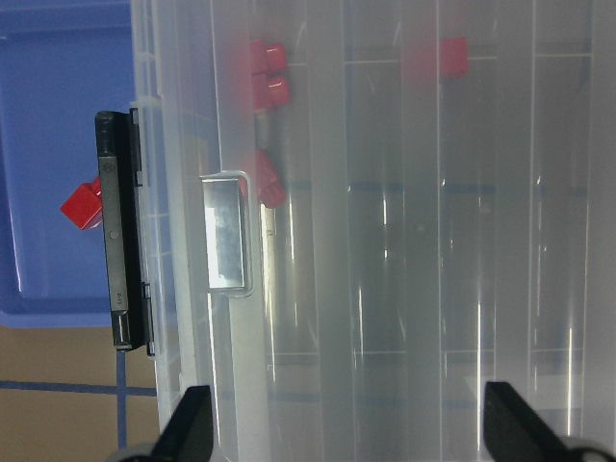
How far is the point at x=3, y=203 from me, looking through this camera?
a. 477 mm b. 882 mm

a

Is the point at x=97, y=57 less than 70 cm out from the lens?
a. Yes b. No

a

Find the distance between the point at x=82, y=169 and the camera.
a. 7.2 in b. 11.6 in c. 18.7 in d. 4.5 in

c

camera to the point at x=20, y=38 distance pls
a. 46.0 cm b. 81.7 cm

a

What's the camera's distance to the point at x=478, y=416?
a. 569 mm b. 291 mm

b

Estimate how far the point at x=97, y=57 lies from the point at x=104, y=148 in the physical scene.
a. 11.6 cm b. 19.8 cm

b

